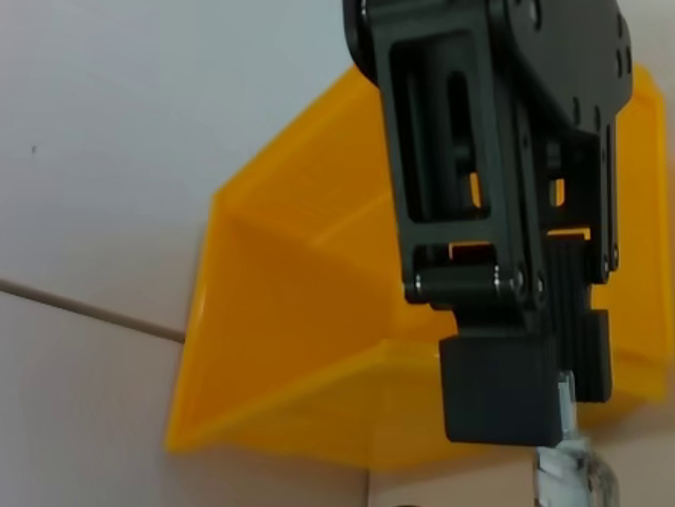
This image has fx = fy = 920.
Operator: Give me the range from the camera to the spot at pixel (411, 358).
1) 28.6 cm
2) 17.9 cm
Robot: 1
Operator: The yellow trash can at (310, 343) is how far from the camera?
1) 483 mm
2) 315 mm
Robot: 1
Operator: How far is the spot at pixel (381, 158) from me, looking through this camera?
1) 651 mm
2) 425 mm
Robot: 2
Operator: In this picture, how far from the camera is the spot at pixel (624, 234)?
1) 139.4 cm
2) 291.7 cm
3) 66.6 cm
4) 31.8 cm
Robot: 4
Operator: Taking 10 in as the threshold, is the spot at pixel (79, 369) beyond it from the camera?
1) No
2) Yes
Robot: 2
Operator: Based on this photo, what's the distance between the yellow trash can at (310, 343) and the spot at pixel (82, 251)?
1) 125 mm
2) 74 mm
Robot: 1
